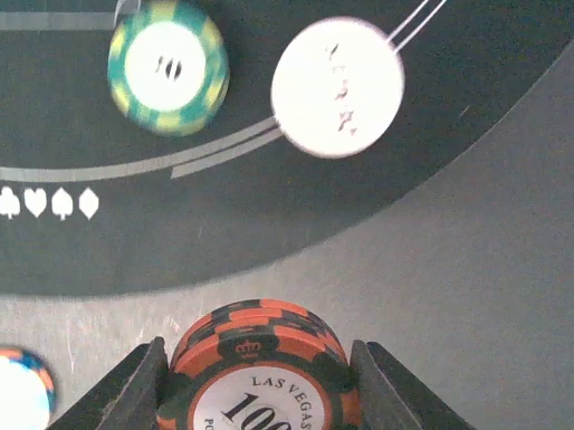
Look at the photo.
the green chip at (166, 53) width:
4.0 cm
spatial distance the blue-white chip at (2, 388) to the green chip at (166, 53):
15.2 cm
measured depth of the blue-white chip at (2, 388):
18.1 cm
